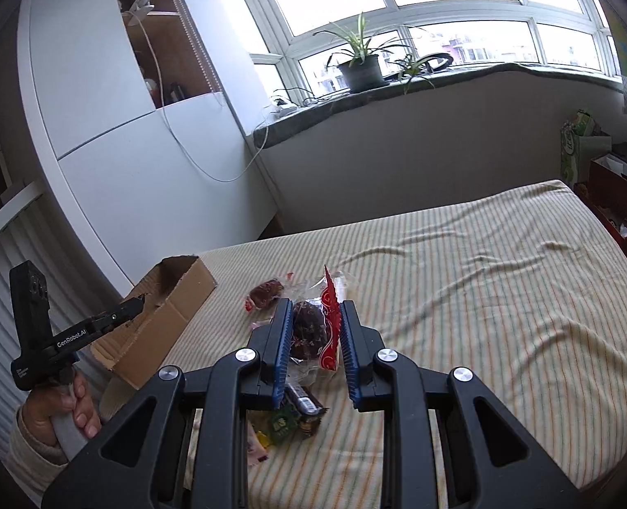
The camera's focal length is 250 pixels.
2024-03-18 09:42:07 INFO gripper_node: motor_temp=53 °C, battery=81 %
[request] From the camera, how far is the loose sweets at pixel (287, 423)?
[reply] 17.8 cm.
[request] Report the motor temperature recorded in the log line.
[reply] The motor temperature recorded is 53 °C.
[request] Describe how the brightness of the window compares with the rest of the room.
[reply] The window is very bright and partly washed out, while the room is dimmer.
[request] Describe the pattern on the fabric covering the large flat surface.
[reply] Thin coloured stripes on a pale background
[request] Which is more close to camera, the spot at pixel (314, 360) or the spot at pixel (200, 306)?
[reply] The spot at pixel (314, 360).
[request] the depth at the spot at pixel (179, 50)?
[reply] 57.7 cm.
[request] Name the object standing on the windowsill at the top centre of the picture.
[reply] It is a potted plant with long, narrow leaves.
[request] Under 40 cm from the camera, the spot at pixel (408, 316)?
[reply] Yes.
